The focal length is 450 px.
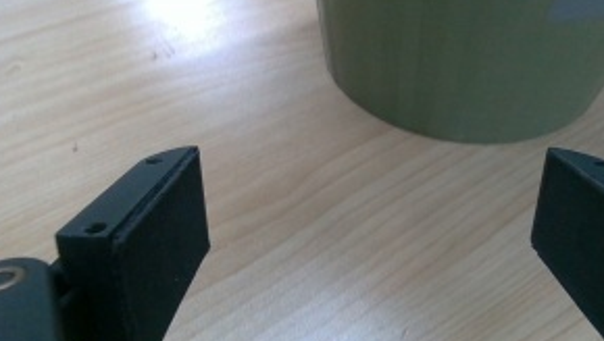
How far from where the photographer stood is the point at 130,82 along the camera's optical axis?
273 mm

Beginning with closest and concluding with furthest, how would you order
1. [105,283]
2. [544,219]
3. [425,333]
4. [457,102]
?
[105,283] < [544,219] < [425,333] < [457,102]

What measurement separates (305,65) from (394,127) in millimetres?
72

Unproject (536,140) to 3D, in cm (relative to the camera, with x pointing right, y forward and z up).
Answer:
(11.8, 21.8, 1.5)

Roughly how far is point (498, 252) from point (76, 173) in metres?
0.199

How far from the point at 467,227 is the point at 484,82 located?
2.49 inches

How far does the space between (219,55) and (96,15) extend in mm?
104

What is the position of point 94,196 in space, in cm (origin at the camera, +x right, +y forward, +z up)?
(-9.6, 21.9, -1.2)

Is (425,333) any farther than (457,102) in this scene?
No

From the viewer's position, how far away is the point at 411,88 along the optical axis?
0.680 ft

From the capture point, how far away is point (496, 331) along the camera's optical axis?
159 millimetres

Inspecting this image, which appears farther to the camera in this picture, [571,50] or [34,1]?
[34,1]

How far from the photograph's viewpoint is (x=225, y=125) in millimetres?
243

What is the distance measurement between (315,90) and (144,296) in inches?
7.60

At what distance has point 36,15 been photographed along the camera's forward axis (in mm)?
330

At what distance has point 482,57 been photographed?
0.179 m

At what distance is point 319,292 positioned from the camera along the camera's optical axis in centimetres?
17.7

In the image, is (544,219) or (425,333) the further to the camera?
(425,333)

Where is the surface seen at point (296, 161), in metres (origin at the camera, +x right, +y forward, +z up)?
(-0.002, 0.223, 0.005)

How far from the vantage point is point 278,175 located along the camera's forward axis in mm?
218

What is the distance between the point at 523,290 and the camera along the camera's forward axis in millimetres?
169

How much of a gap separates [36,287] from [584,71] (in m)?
0.210

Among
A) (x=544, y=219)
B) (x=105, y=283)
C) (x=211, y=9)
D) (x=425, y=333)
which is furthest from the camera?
(x=211, y=9)
